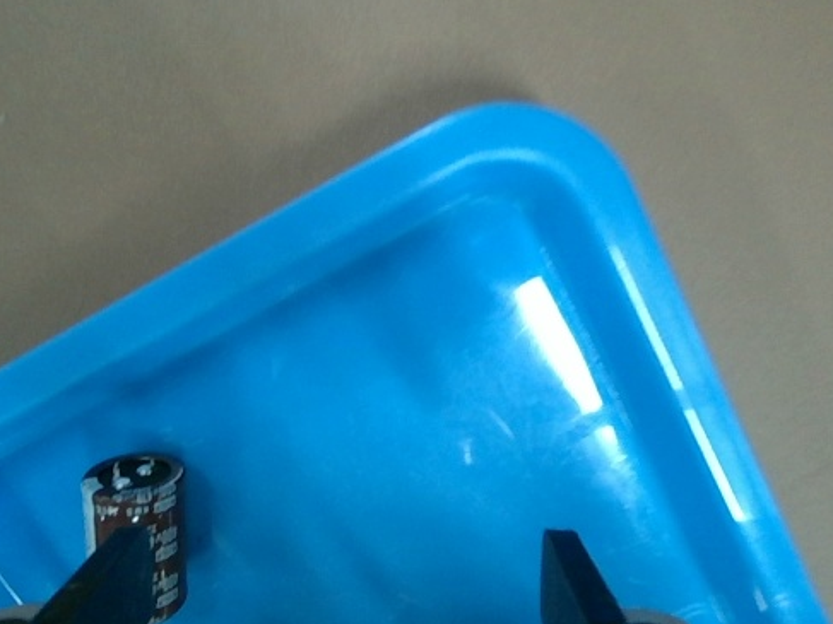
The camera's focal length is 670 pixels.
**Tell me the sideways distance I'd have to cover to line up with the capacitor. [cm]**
6.4 cm to the left.

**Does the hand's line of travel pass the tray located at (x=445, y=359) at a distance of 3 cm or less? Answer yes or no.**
No.

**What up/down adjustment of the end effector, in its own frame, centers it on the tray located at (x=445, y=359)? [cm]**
4.4 cm up.

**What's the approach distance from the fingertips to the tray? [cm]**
~4.7 cm.

